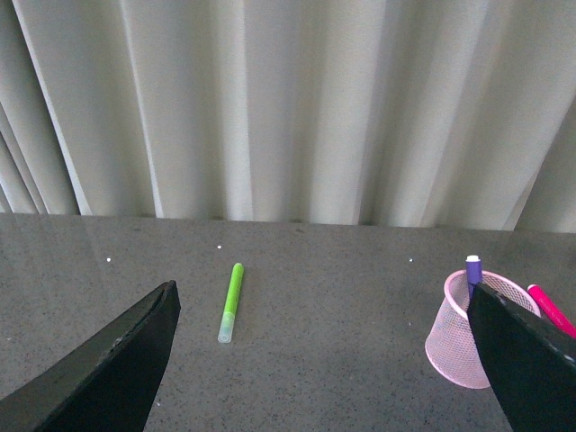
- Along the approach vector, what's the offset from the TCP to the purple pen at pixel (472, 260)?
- About 240 millimeters.
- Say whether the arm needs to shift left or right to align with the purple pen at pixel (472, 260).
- Right.
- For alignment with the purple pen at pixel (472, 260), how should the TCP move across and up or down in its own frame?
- 195 millimeters right, then 164 millimeters down.
